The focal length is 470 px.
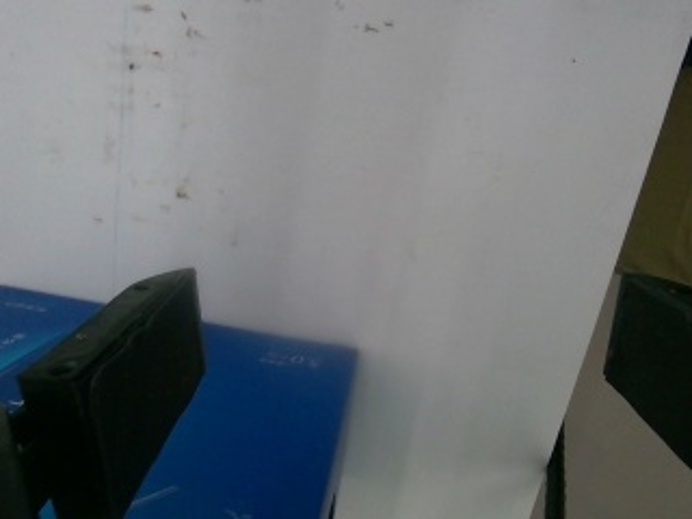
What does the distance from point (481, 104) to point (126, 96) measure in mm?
202

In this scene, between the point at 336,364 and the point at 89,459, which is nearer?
the point at 89,459

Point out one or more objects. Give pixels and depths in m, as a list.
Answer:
- blue box [256, 431]: 0.209 m

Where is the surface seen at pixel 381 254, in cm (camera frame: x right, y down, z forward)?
(2.1, -0.3, 27.9)

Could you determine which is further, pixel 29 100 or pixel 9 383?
pixel 29 100

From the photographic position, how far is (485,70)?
0.817ft

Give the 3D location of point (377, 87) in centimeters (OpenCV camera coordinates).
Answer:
(1.7, -9.4, 25.7)

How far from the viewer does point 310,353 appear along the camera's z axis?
0.918 feet

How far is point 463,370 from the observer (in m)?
0.291

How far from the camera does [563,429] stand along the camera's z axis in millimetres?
298

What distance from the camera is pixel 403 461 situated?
0.311 metres

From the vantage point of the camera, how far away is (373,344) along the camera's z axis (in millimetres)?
293

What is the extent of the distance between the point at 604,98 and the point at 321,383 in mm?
214

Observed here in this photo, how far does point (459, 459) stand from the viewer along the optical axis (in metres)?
0.307

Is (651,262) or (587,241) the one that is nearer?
(587,241)

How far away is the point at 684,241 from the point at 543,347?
0.533 ft

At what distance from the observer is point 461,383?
0.293 meters

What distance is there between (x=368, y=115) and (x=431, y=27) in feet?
0.183
